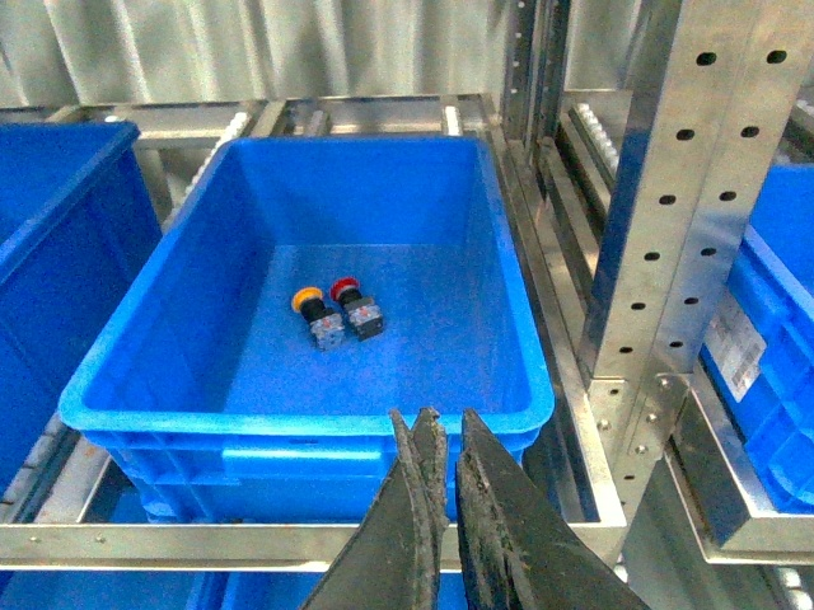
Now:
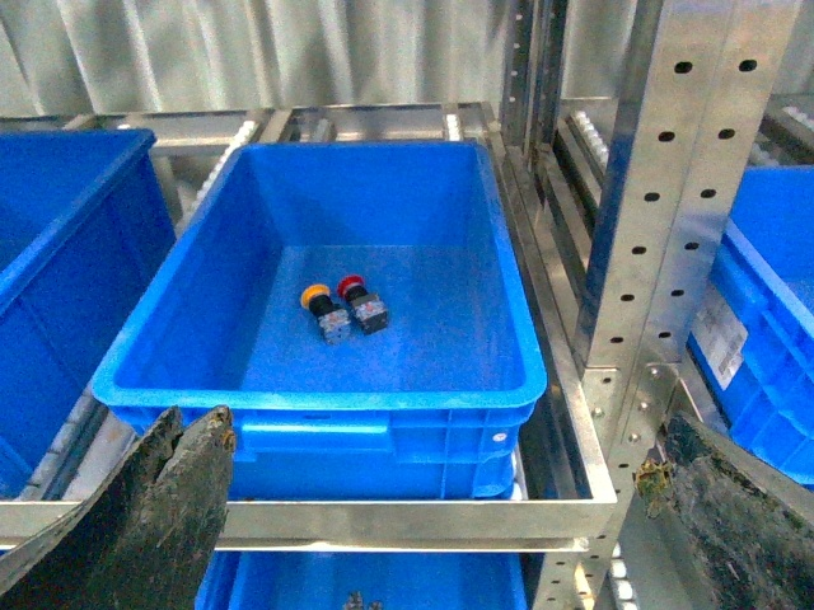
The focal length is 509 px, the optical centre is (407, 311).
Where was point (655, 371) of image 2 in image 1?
[665, 382]
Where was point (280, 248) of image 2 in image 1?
[271, 248]
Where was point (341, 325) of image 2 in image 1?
[334, 331]
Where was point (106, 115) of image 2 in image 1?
[93, 105]
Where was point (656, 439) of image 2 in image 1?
[665, 450]
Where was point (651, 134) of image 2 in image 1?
[669, 131]
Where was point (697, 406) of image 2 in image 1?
[710, 419]
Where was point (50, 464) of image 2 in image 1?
[24, 480]
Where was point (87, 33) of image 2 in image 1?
[71, 20]
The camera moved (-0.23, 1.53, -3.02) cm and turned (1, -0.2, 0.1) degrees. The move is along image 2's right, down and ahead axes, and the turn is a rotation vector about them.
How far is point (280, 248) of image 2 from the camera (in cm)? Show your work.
Match in image 1: (271, 248)
Lens distortion: small
With the camera's turn undone = (271, 248) rotated by (-1, 0.2, -0.1) degrees = (273, 257)
Shift in y = 257 − 248 = 9 px, too small to triangulate
Depth by eye ≈ 77.6 cm
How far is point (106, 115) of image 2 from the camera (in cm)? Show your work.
Match in image 1: (93, 105)
Lens distortion: small
With the camera's turn undone = (93, 105) rotated by (-1, 0.2, -0.1) degrees = (97, 116)
Shift in x = 97 − 106 = -9 px, too small to triangulate
Depth by eye ≈ 118.0 cm
